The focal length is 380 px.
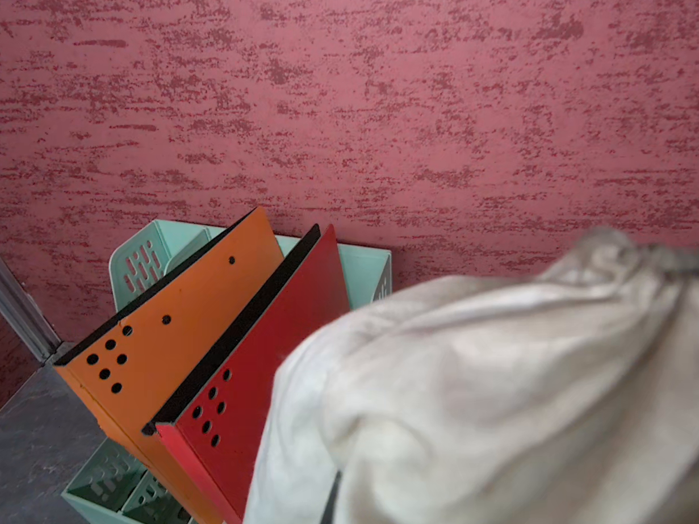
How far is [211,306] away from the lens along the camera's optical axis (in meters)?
0.379

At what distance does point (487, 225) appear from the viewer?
0.485 metres

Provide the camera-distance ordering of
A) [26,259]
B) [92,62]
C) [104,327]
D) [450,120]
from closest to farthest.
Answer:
[104,327]
[450,120]
[92,62]
[26,259]

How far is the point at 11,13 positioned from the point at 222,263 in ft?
1.165

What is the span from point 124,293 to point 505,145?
0.484 m

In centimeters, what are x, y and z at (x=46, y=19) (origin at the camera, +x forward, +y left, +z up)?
(43.0, 33.0, 24.6)

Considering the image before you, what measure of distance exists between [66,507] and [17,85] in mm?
507

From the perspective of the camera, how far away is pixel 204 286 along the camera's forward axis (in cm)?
37.2

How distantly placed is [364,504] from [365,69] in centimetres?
40.3

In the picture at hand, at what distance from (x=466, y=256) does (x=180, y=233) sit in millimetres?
384

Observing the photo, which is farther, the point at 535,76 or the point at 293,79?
the point at 293,79

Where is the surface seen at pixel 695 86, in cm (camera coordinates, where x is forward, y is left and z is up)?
(36.7, -33.8, 16.0)

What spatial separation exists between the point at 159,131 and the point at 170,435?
37.0cm

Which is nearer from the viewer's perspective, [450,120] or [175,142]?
[450,120]

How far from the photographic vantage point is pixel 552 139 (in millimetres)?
414

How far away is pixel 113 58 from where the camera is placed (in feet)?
1.445

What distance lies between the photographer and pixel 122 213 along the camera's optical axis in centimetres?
56.8

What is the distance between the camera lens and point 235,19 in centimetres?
39.7

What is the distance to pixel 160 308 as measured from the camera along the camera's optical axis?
33.5 cm

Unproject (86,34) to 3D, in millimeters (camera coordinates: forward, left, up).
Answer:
(432, 289, 232)

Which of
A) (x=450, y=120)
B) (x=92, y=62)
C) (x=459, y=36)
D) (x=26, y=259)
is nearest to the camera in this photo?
(x=459, y=36)

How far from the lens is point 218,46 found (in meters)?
0.415

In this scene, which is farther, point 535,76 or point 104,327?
point 535,76
